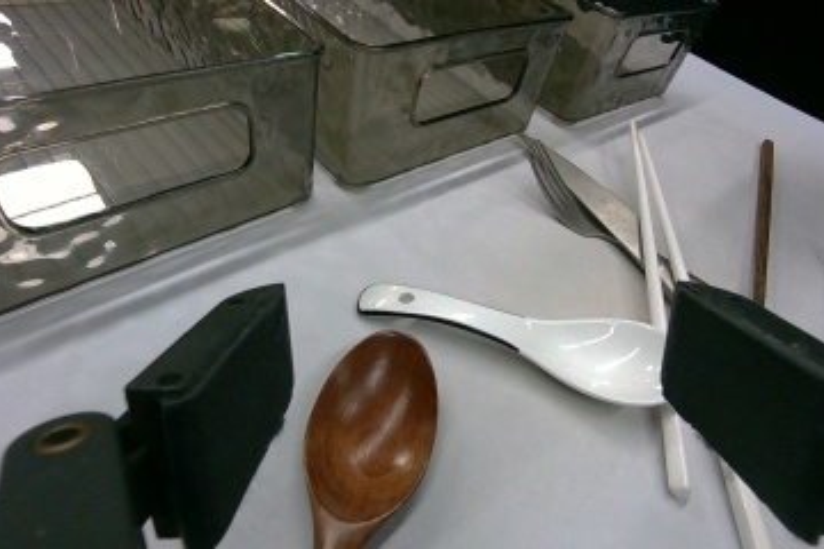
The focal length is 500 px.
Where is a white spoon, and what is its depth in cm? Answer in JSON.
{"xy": [598, 353], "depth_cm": 20.5}
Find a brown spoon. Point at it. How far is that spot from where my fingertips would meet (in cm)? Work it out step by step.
Where the fingertips would meet: at (481, 308), depth ~ 11.4 cm
Brown spoon: at (369, 435), depth ~ 15.7 cm
Ahead = object depth - fingertip depth = 15.7 - 11.4 = 4.3 cm
Right of the fingertips ~ -3.2 cm
Down from the fingertips ~ 4.3 cm
Straight-line distance = sqrt(ahead**2 + right**2 + down**2) = sqrt(4.3**2 + (-3.2)**2 + 4.3**2) = 6.9 cm
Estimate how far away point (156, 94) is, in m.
0.159
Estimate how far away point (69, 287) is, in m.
0.182
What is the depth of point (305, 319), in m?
0.199
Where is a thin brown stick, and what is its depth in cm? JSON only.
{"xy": [765, 188], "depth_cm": 34.9}
